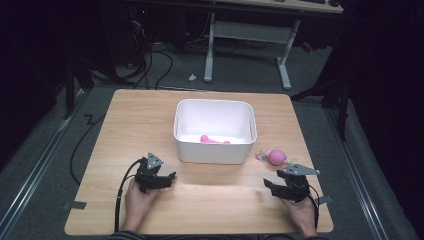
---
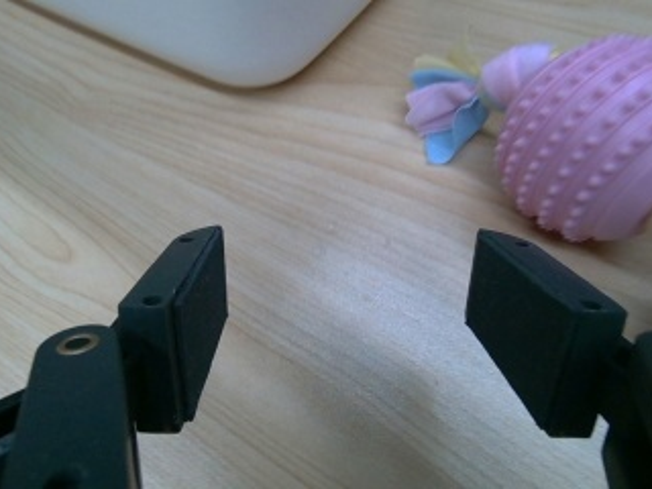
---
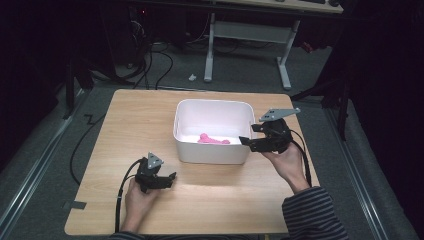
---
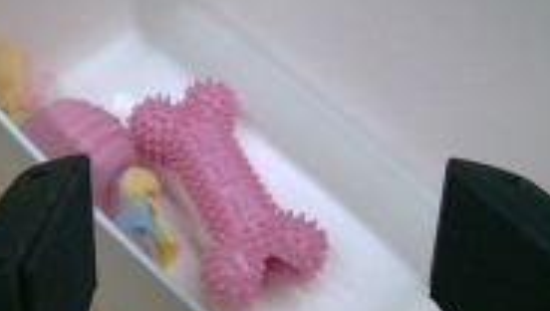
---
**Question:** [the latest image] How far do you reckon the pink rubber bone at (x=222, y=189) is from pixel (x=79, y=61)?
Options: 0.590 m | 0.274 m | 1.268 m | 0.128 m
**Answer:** 0.128 m

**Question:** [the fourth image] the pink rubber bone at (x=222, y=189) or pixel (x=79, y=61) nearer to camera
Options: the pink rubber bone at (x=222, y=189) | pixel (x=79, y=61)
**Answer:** the pink rubber bone at (x=222, y=189)

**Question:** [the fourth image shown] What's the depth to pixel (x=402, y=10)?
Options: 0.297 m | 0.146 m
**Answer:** 0.297 m

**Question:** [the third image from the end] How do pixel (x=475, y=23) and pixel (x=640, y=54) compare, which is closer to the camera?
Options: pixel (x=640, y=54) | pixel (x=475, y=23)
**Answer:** pixel (x=640, y=54)

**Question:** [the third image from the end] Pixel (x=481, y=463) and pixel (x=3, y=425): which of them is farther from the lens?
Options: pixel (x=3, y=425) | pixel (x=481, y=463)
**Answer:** pixel (x=481, y=463)

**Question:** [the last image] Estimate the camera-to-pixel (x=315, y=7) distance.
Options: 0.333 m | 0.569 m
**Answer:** 0.333 m

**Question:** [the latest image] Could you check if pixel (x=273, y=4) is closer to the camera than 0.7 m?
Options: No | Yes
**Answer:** Yes

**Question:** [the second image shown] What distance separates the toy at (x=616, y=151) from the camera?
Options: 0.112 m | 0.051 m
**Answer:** 0.112 m

